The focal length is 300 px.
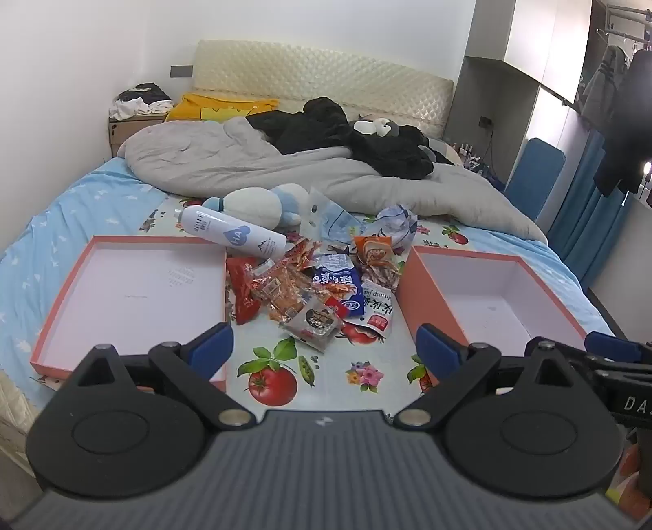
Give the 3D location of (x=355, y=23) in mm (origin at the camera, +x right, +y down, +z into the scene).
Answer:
(187, -1591, 1639)

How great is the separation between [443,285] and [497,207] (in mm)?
566

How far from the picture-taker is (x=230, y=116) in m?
1.547

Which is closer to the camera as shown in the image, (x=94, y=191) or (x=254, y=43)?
(x=94, y=191)

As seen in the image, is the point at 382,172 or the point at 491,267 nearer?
the point at 491,267

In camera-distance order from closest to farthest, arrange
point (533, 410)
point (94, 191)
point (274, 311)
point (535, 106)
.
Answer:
1. point (533, 410)
2. point (274, 311)
3. point (94, 191)
4. point (535, 106)

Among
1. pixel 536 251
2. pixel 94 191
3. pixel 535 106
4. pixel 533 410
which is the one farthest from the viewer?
pixel 535 106

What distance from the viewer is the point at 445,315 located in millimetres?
423

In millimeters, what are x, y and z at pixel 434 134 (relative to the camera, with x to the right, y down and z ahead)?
(787, -897, 2040)

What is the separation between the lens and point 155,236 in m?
0.588

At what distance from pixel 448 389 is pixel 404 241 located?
704 millimetres

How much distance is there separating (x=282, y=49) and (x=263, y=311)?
1856mm

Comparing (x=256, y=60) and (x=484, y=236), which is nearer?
(x=484, y=236)

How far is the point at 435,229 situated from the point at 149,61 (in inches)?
89.91

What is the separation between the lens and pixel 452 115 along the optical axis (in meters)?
1.977

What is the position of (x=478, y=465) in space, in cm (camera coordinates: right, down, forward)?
(2.8, 3.9, 4.1)

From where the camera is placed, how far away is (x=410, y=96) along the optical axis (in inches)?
74.28

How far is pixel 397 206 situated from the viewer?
2.417 ft

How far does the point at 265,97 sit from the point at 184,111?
0.560m

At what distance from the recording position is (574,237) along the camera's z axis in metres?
1.893

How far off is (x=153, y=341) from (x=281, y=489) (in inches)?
18.40

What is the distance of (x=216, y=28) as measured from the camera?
62.61 inches

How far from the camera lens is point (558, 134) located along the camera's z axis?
163.2cm
